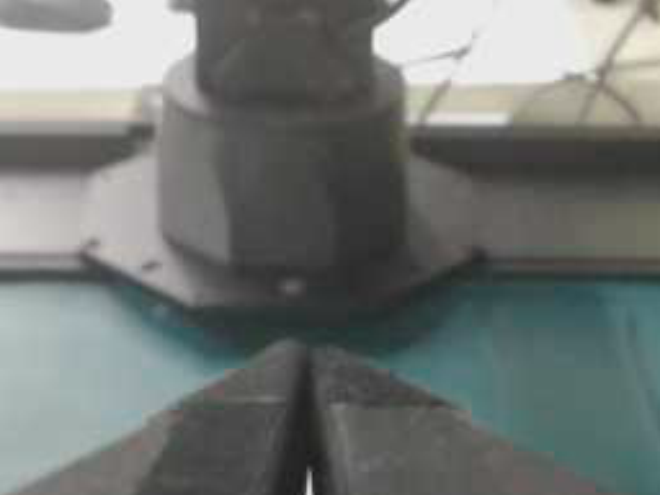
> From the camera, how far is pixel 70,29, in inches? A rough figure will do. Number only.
46
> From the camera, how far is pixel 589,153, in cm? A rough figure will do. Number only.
84
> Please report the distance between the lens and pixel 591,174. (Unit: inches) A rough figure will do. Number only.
32
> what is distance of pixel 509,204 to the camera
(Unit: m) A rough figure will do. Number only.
0.79
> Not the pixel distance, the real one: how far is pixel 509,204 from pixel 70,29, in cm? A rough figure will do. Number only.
47
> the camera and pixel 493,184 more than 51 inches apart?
No.
